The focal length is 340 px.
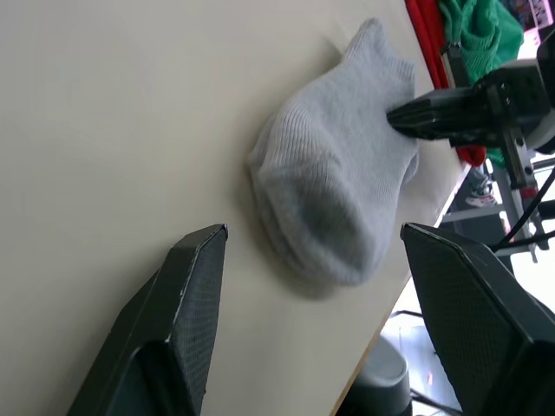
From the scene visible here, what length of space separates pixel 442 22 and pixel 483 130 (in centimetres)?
19.8

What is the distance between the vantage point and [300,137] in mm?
108

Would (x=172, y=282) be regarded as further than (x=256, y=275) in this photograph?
No

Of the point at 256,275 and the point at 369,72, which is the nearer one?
the point at 256,275

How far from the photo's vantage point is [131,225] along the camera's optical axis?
0.281 feet

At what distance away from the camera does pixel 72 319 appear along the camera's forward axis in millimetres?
73

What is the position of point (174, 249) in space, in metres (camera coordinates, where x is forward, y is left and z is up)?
(0.072, 0.022, -0.009)

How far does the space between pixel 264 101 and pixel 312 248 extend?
57 mm

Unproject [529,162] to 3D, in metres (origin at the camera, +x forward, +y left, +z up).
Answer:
(0.207, -0.155, 0.028)

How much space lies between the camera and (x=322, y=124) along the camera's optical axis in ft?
0.40

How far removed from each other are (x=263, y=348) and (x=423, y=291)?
0.05 meters

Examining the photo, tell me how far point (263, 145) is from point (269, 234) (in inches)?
1.17

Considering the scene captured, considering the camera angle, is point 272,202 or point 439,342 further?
point 272,202

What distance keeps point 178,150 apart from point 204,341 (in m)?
0.06

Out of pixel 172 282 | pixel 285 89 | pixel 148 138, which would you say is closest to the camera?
pixel 172 282

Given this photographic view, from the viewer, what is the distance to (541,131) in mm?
214

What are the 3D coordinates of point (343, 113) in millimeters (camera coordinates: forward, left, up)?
(144, -28, 40)

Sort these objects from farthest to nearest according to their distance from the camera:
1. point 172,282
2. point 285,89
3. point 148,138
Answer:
point 285,89
point 148,138
point 172,282

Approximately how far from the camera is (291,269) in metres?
0.12

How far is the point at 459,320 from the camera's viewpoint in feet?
0.22

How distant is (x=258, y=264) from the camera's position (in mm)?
110

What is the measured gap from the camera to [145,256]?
0.09 m
